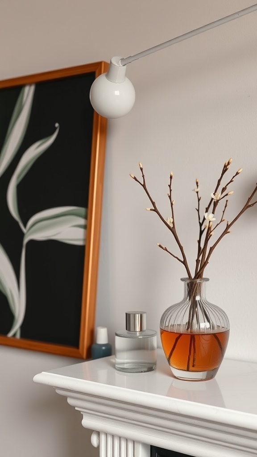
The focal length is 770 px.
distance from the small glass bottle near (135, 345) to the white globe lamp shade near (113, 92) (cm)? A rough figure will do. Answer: That's roughly 45cm.
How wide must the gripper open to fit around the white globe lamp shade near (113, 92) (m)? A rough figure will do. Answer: Somewhere near 0.08m.
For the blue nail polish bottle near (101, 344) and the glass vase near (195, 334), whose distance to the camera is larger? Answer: The blue nail polish bottle is further.
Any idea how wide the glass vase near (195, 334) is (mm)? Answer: 109mm
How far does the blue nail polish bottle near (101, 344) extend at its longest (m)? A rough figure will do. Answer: 0.06m or so.
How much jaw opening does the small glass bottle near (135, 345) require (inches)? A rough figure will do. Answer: I'd estimate 3in.
